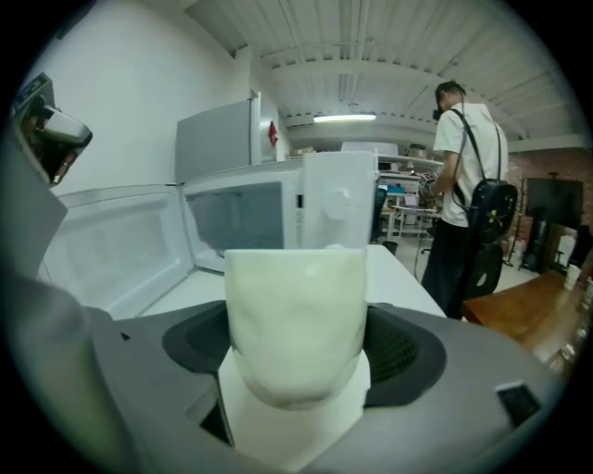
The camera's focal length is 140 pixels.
(1) I need to know which is nearer the camera, the point at (x=201, y=146) or the pale cream ceramic cup at (x=295, y=324).
(A) the pale cream ceramic cup at (x=295, y=324)
(B) the point at (x=201, y=146)
Solution: A
(2) Please estimate how far the point at (x=246, y=139) lies from the pale cream ceramic cup at (x=295, y=324).
(A) 78.9cm
(B) 38.4cm
(C) 18.7cm
Solution: A
(3) Is the distance from the camera to the point at (x=240, y=110) greater than the distance to the point at (x=353, y=154)?
(A) No
(B) Yes
Solution: B
(4) Which sits closer to the camera, the point at (x=209, y=124) or the point at (x=310, y=237), in this frame?
(A) the point at (x=310, y=237)
(B) the point at (x=209, y=124)
Solution: A
(5) what depth is the point at (x=246, y=139) at
(A) 6.4cm
(B) 28.2cm
(C) 59.1cm
(D) 13.5cm
Solution: C
(6) From this vantage point, how far off is the point at (x=331, y=164)?
(A) 8.6cm
(B) 17.6cm
Solution: B
(7) What's the straight distance from the point at (x=201, y=146) over to the point at (x=209, y=124)?
(A) 13.1cm
(B) 6.7cm
Solution: A
